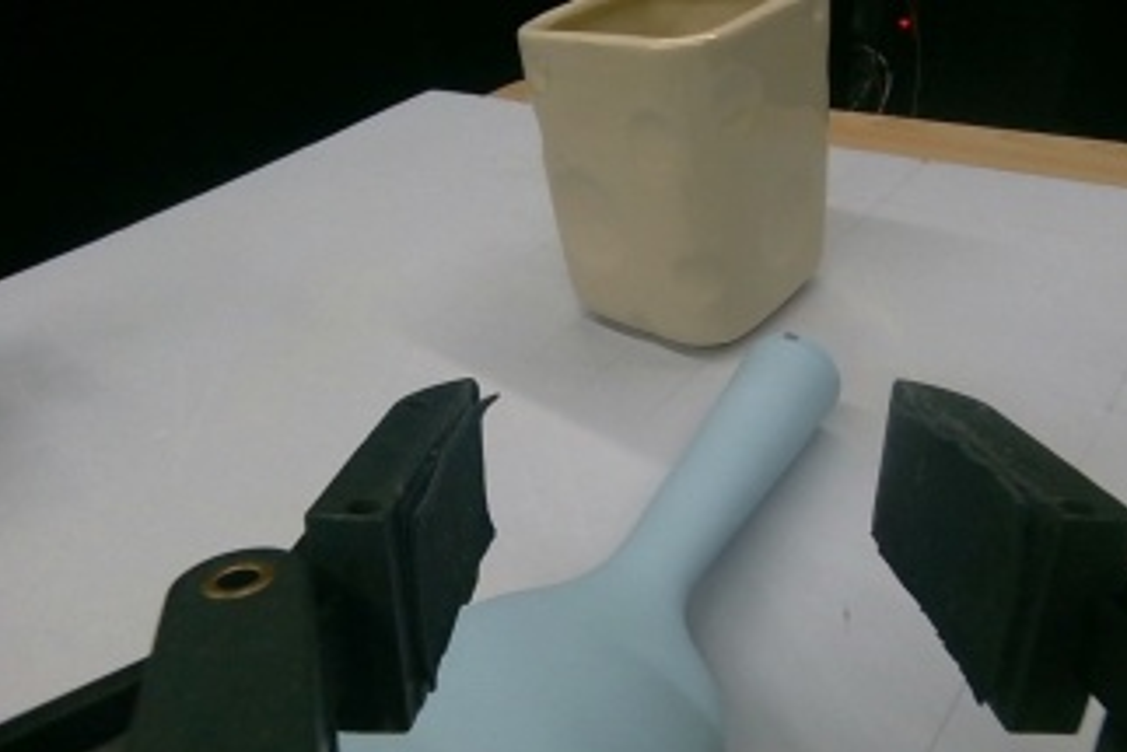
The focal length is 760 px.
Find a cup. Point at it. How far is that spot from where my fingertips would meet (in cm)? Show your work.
Where the fingertips would meet: pixel (682, 463), depth ≈ 11.2 cm
Cup: pixel (687, 159), depth ≈ 22.7 cm
Forward = object depth - fingertip depth = 22.7 - 11.2 = 11.5 cm
Right of the fingertips ≈ 1.1 cm
Down from the fingertips ≈ -8.4 cm
Straight-line distance = √(forward² + right² + down²) = √(11.5² + 1.1² + (-8.4)²) = 14.3 cm
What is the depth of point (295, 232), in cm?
41.3
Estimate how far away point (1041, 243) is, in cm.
30.2
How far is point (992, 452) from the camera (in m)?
0.082
